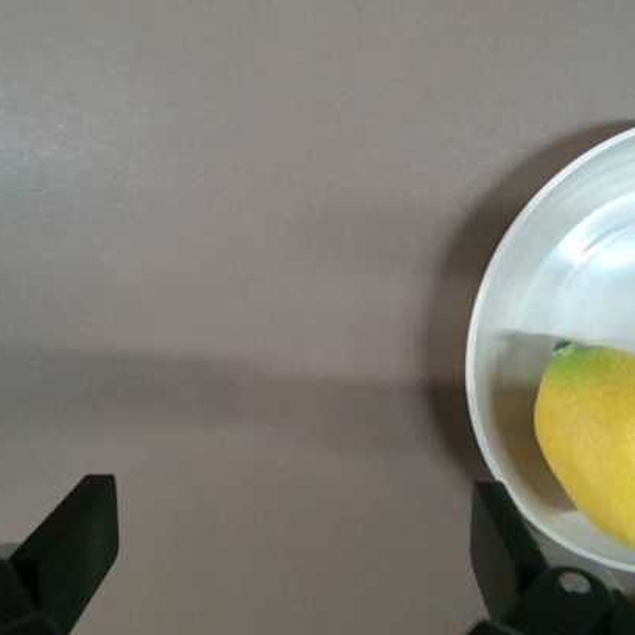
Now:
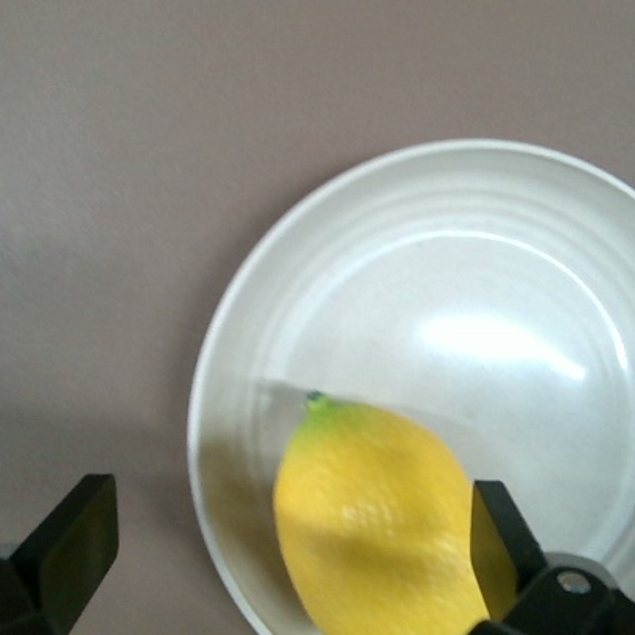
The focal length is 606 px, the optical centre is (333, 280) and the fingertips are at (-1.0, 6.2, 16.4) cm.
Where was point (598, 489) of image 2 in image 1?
out of view
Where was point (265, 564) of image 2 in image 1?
[507, 447]
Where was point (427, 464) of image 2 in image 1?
out of view
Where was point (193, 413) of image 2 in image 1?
[468, 364]
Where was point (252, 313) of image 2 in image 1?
[497, 282]
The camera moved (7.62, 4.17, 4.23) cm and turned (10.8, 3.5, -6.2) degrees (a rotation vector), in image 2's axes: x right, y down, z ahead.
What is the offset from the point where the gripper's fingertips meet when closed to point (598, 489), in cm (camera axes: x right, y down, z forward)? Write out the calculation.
Same point in image 1: out of view, so can't triangulate
Depth by eye ≈ 22.6 cm
Right of the camera ≈ 10.0 cm
Down from the camera ≈ 7.9 cm
Offset = (right, down, depth) - fingertips = (10.0, 7.9, 22.6) - (-1.0, 6.2, 16.4) = (11.0, 1.7, 6.2) cm
Between the fingers? no
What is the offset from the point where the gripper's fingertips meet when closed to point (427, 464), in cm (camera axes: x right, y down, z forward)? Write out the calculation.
Same point in image 1: out of view, so can't triangulate
Depth by eye ≈ 17.3 cm
Right of the camera = (x - centre x) × depth / focal length = (427 - 333) × 17.3 / 606 = 2.7 cm
Down from the camera = (y - centre y) × depth / focal length = (464 - 280) × 17.3 / 606 = 5.3 cm
Offset = (right, down, depth) - fingertips = (2.7, 5.3, 17.3) - (-1.0, 6.2, 16.4) = (3.7, -0.9, 0.9) cm
Between the fingers? maybe
